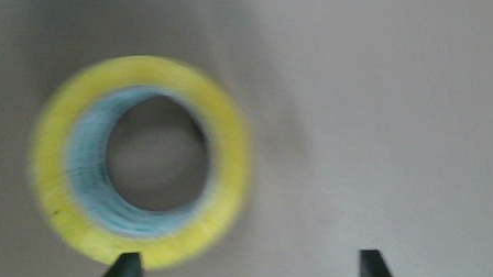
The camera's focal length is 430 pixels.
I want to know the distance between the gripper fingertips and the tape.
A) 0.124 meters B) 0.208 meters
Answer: A
